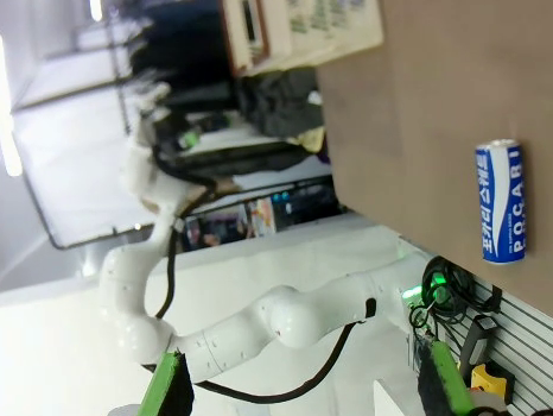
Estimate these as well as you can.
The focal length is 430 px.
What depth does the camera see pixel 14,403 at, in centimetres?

The depth is 154.4 centimetres.

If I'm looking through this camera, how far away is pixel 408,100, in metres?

It's 0.644 metres away.

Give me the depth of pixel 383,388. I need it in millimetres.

Maybe 1062 millimetres.

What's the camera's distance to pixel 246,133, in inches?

I'd estimate 70.1 inches.

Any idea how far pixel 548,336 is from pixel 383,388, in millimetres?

It comes to 564 millimetres.

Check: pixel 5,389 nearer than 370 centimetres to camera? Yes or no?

yes

